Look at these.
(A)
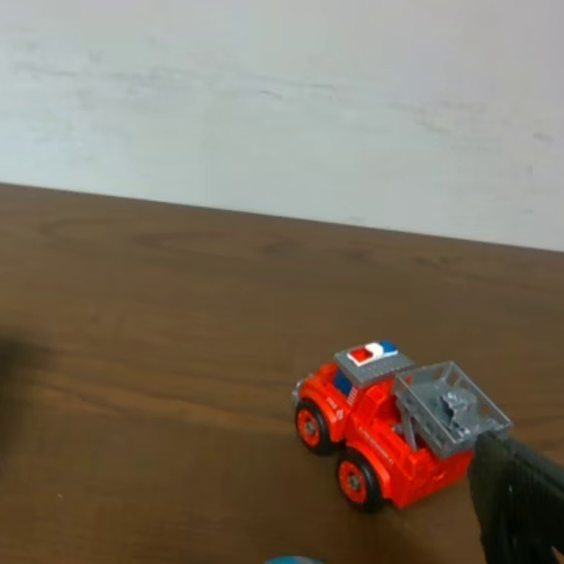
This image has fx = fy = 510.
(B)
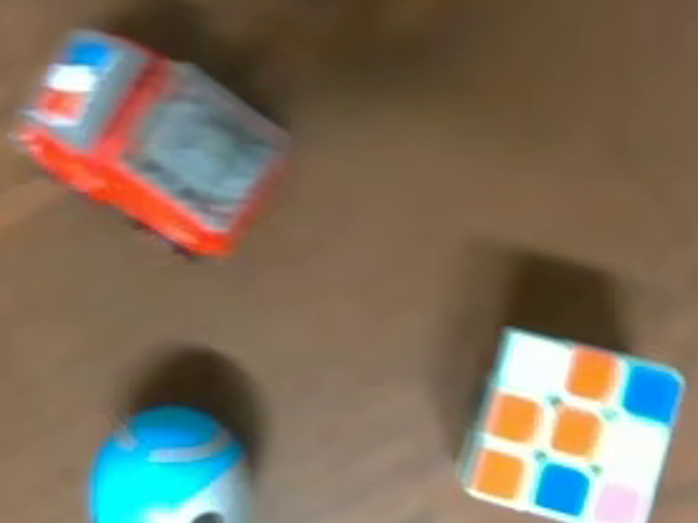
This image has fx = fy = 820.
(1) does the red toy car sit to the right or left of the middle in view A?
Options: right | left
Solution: right
